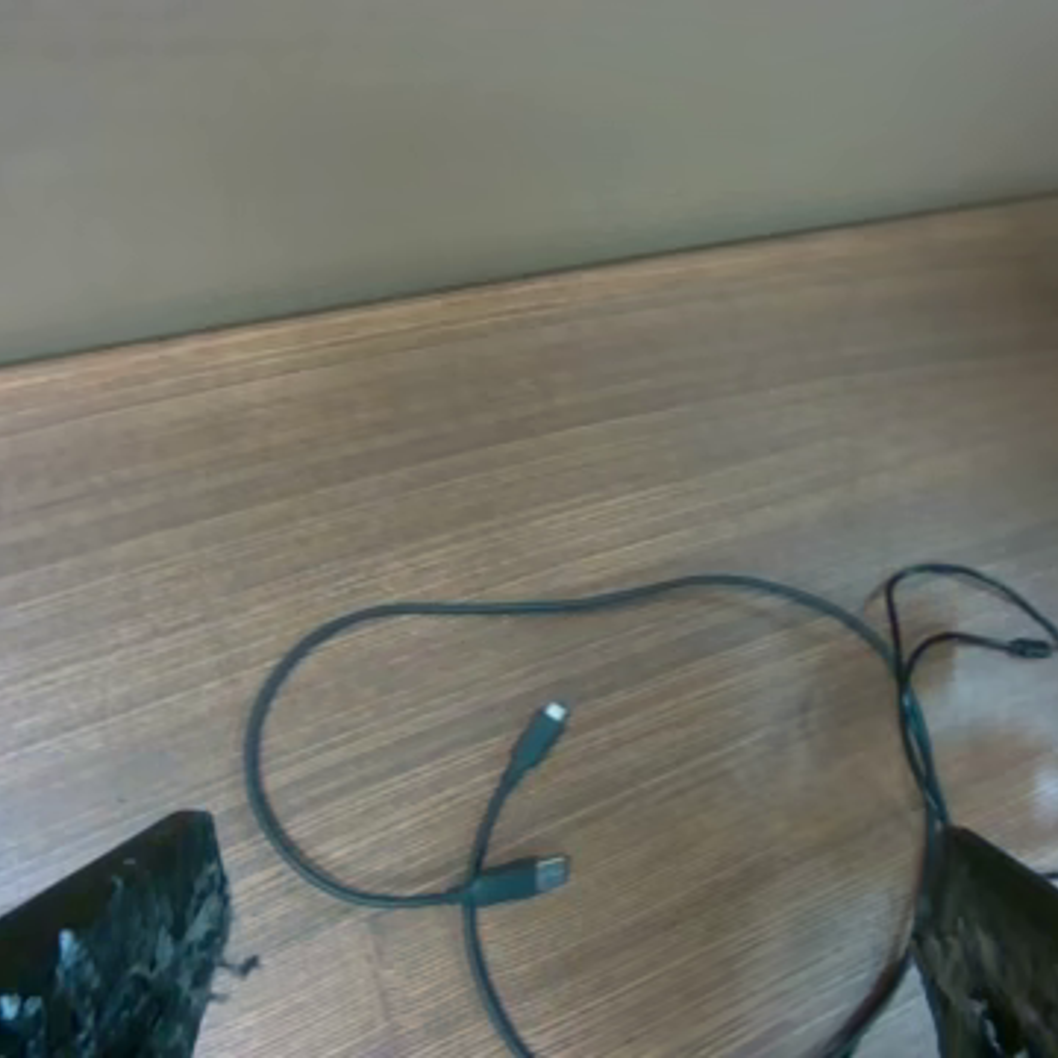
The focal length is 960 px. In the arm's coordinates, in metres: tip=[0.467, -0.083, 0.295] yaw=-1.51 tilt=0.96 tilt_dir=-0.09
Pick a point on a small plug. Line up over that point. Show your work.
Small plug: pixel (518, 880)
Going straight down, the gripper lands at: (408, 992)
Gap right in the picture: about 0.040 m
Gap up in the picture: about 0.042 m
Picture right, in the arm's axes = (cos(yaw), sin(yaw)) = (cos(-1.51), sin(-1.51)) = (0.061, -0.998)
Picture up, in the arm's axes = (-sin(yaw), cos(yaw)) = (0.998, 0.061)
Move = gap right * picture right + gap up * picture up = 0.040 * (0.061, -0.998) + 0.042 * (0.998, 0.061) = (0.044, -0.037) m
Goal = tip + move = (0.467, -0.083) + (0.044, -0.037) = (0.511, -0.120) m
Distance to move = sqrt(0.044^2 + (-0.037)^2) = 0.057 m
Lined up before moving (within 0.02 m)? 0.057 >= 0.02, so no
